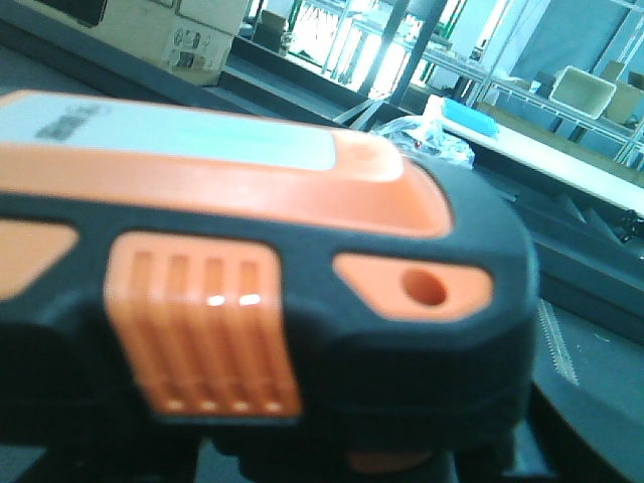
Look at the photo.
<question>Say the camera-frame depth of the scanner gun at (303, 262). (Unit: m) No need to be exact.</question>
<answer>0.06 metres from the camera.</answer>
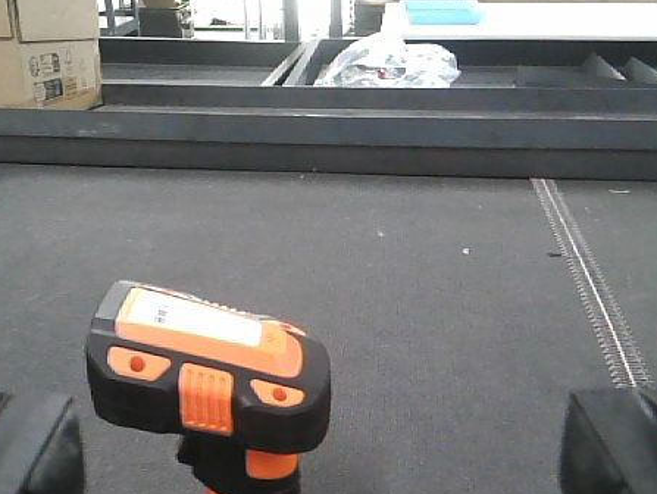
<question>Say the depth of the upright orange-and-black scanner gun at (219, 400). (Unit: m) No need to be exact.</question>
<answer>0.29 metres from the camera.</answer>
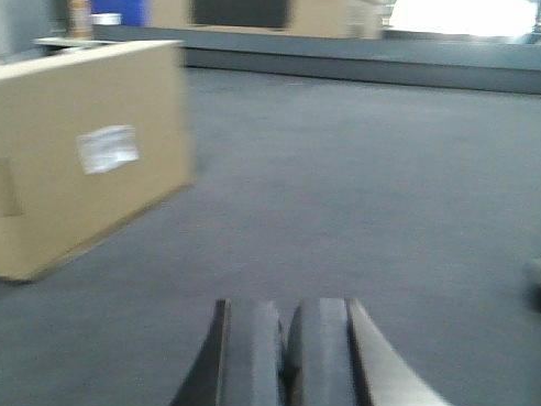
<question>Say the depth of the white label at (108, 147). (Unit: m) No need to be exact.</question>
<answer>0.52 metres from the camera.</answer>
